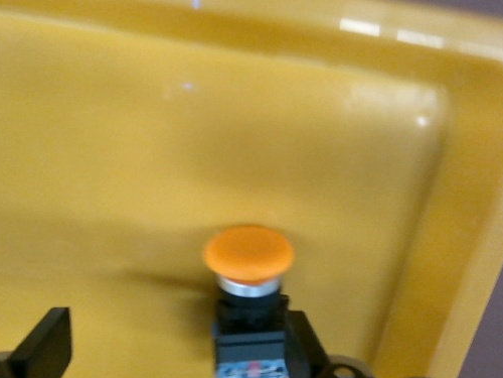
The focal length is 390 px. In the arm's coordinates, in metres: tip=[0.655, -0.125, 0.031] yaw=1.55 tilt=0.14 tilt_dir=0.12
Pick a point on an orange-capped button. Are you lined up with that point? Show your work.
Orange-capped button: at (249, 308)
Spot straight below the gripper: (183, 281)
Gap right in the picture ≈ 0.031 m
Gap up in the picture ≈ 0.000 m
Picture right, in the arm's axes = (cos(yaw), sin(yaw)) = (cos(1.55), sin(1.55)) = (0.021, 1.000)
Picture up, in the arm's axes = (-sin(yaw), cos(yaw)) = (-1.000, 0.021)
Move = gap right × picture right + gap up × picture up = 0.031 × (0.021, 1.000) + 0.000 × (-1.000, 0.021) = (0.001, 0.031) m
Goal = tip + move = (0.655, -0.125) + (0.001, 0.031) = (0.656, -0.094) m
Length of the move = √(0.001² + 0.031²) = 0.031 m
Lined up (within 0.02 m)? 0.031 ≥ 0.02, so no
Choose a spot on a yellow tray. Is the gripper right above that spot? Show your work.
Yellow tray: at (184, 25)
Spot straight below the gripper: (183, 281)
Gap right in the picture ≈ 0.004 m
Gap up in the picture ≈ 0.119 m
Picture right, in the arm's axes = (cos(yaw), sin(yaw)) = (cos(1.55), sin(1.55)) = (0.021, 1.000)
Picture up, in the arm's axes = (-sin(yaw), cos(yaw)) = (-1.000, 0.021)
Move = gap right × picture right + gap up × picture up = 0.004 × (0.021, 1.000) + 0.119 × (-1.000, 0.021) = (-0.119, 0.006) m
Goal = tip + move = (0.655, -0.125) + (-0.119, 0.006) = (0.536, -0.119) m
Length of the move = √((-0.119)² + 0.006²) = 0.119 m
Lined up (within 0.02 m)? 0.119 ≥ 0.02, so no
